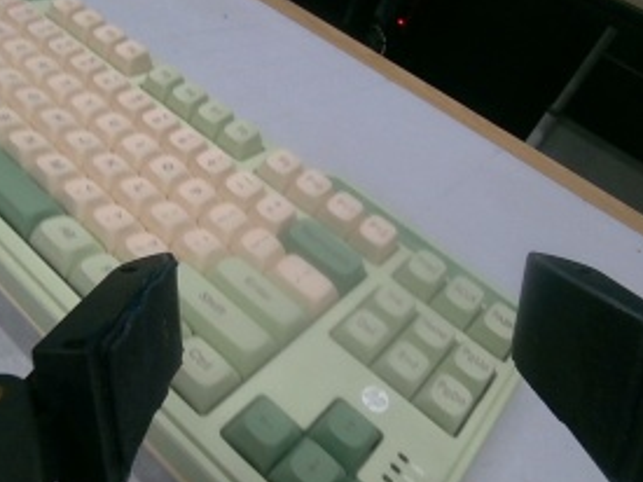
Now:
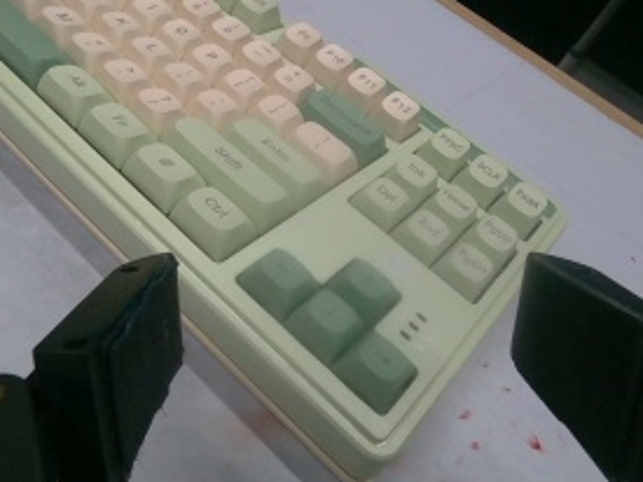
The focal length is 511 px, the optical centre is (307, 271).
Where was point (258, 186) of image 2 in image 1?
[241, 331]
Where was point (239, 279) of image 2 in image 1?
[224, 432]
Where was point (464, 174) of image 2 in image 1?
[441, 296]
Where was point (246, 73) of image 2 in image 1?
[229, 208]
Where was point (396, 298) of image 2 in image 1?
[377, 438]
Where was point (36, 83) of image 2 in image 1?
[28, 235]
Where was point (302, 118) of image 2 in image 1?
[284, 251]
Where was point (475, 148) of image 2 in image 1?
[452, 265]
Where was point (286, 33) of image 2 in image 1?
[267, 161]
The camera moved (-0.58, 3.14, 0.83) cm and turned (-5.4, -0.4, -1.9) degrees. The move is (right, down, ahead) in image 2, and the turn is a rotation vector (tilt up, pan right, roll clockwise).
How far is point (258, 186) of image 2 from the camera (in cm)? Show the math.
In image 1: (241, 331)
Lens distortion: small
Without the rotation = (241, 331) rotated by (5.4, 0.4, 1.9) degrees = (244, 280)
Parallax in y = 280 - 186 = 94 px
Pixels from centre = 280 - 271 = 9 px
Depth = (focal length * move down - pixels from centre * move ahead) / parallax = (511 * 3.14 - 9 * 0.83) / 94 = (1604.54 - 7.47) / 94 = 1597.07 / 94 = 17.0 cm
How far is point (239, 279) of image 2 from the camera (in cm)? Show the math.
In image 1: (224, 432)
Lens distortion: small
Without the rotation = (224, 432) rotated by (5.4, 0.4, 1.9) degrees = (225, 378)
Parallax in y = 378 - 279 = 99 px
Pixels from centre = 378 - 271 = 107 px
Depth = (focal length * move down - pixels from centre * move ahead) / parallax = (511 * 3.14 - 107 * 0.83) / 99 = (1604.54 - 88.81) / 99 = 1515.73 / 99 = 15.3 cm
